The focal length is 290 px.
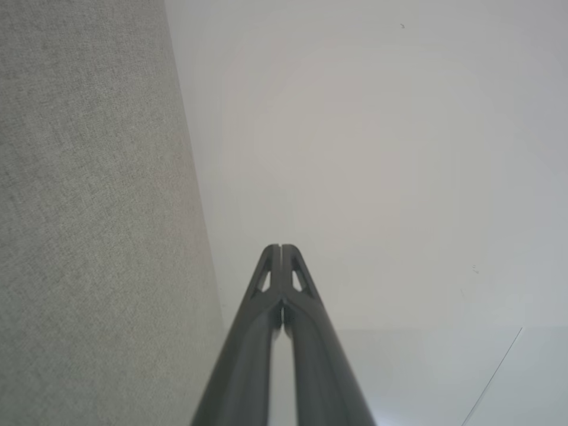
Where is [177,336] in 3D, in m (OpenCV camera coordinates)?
(-0.121, 0.139, 0.330)

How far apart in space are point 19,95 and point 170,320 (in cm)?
24.2

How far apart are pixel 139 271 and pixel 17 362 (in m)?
0.109

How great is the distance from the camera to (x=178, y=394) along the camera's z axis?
0.333 meters

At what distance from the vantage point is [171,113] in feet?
1.067

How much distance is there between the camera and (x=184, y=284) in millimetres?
349

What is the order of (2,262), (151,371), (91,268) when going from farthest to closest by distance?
(151,371) → (91,268) → (2,262)

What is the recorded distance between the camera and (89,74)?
191 millimetres

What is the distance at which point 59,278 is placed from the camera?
167 millimetres

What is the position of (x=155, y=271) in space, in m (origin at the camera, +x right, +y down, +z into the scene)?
(-0.123, 0.055, 0.278)

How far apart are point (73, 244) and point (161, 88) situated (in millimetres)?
198

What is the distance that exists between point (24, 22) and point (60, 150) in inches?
2.70

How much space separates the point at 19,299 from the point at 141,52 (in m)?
0.229

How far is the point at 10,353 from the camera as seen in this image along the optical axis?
139 millimetres

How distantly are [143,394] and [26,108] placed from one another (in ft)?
0.800

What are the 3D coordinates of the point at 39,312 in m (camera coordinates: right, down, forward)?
(-0.133, 0.054, 0.155)

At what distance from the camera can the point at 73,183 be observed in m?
0.177

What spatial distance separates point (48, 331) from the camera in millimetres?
160

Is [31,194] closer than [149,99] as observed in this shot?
Yes

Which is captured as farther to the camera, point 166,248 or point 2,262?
point 166,248

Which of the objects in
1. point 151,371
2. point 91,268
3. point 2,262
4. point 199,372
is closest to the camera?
point 2,262

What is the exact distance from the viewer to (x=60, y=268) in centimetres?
16.7

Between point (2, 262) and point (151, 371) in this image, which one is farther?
point (151, 371)
